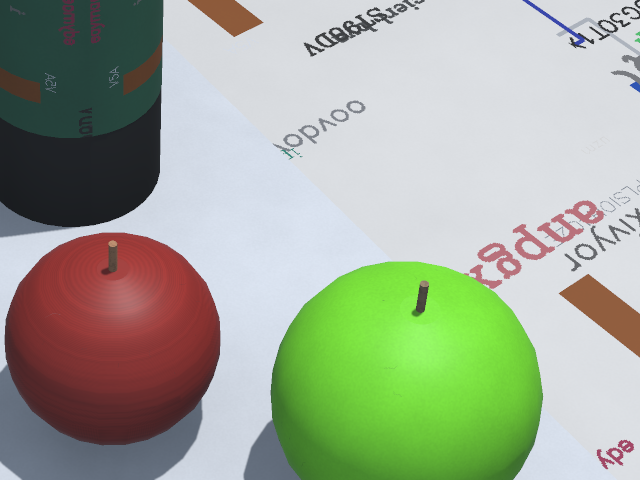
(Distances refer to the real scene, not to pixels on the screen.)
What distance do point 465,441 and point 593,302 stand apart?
0.132m

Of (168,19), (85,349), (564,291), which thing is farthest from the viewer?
(168,19)

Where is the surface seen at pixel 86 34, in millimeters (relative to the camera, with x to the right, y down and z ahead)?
(-71, -63, 561)

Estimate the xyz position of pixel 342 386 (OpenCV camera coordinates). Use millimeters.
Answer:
(6, 39, 496)

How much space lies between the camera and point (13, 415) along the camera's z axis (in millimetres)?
559

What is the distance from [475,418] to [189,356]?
0.281ft

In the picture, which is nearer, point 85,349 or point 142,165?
point 85,349

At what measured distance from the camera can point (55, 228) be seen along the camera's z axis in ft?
2.024

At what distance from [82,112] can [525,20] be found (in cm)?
21.0

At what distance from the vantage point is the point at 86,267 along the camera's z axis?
525mm

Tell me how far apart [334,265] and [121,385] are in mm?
120

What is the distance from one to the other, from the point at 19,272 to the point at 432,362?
0.168 meters

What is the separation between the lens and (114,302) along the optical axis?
517 millimetres

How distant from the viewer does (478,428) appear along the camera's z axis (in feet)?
1.627

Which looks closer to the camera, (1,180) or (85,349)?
(85,349)

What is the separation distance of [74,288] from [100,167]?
0.090 m

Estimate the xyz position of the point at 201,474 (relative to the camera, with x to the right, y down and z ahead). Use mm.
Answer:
(-35, 70, 548)

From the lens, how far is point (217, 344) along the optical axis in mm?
540

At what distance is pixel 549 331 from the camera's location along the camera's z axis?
60.1cm

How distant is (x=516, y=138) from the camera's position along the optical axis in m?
0.668

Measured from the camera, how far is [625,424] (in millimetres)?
575

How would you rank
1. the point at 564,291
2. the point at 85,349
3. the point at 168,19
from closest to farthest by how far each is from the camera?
the point at 85,349, the point at 564,291, the point at 168,19

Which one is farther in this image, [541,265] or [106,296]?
[541,265]
